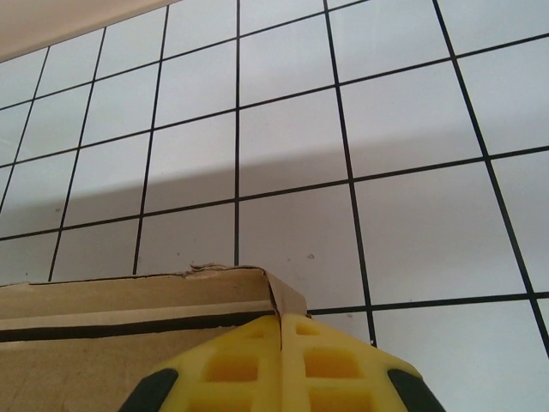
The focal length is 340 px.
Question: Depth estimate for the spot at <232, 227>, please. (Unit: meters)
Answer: 0.291m

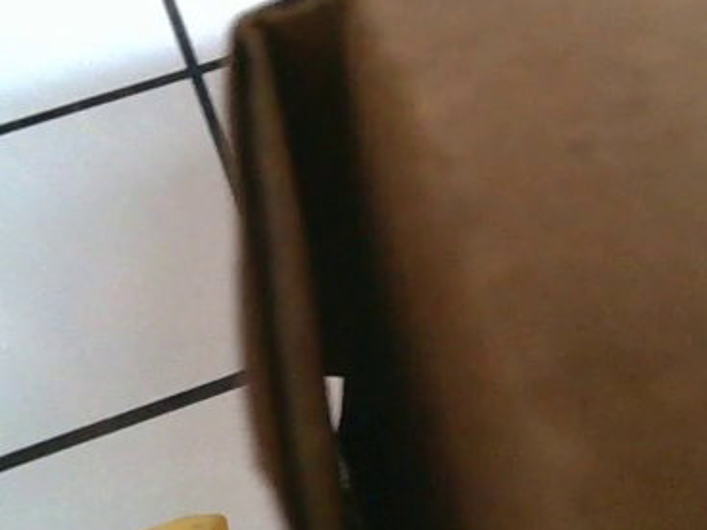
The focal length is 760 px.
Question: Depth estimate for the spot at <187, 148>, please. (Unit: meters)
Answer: 0.223m

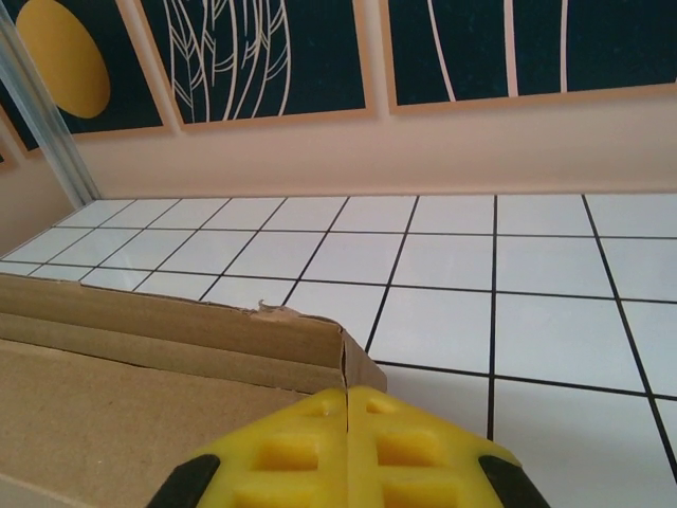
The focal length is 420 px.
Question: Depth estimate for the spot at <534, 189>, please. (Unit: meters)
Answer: 0.551m

